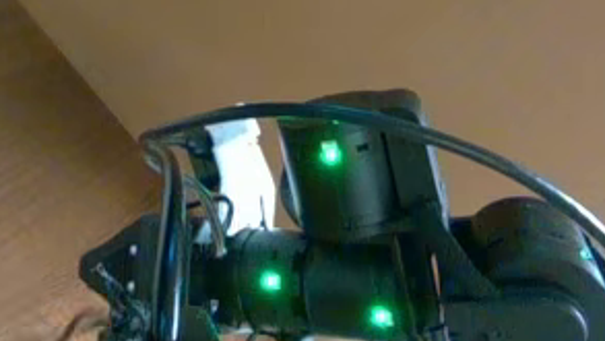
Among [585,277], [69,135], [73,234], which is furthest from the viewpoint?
[69,135]

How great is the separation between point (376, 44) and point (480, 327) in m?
0.60

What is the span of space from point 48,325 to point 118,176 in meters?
0.29

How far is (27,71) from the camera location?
2.906 feet

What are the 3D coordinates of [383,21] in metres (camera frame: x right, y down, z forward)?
(0.099, -0.188, 0.864)

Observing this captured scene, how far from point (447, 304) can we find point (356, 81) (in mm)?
597

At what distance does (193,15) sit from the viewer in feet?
3.02

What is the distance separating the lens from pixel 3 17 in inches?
35.87

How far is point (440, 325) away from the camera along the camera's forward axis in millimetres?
331

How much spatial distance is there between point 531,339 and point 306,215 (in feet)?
0.36

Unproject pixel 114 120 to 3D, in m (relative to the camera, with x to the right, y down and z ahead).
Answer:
(-0.284, -0.074, 0.986)

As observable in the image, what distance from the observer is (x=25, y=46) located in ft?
3.00

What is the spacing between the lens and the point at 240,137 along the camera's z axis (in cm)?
42.0

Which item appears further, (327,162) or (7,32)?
(7,32)

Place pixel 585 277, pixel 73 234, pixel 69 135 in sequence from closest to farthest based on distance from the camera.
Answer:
pixel 585 277 → pixel 73 234 → pixel 69 135

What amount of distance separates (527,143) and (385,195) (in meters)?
0.59

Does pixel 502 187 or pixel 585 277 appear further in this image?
pixel 502 187

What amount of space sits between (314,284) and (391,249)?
4.4 centimetres

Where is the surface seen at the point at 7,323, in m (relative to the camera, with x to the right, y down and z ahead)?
(-0.287, 0.151, 0.630)

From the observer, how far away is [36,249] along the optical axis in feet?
2.34

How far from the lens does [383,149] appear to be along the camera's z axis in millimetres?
326

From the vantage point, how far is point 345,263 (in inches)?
13.60
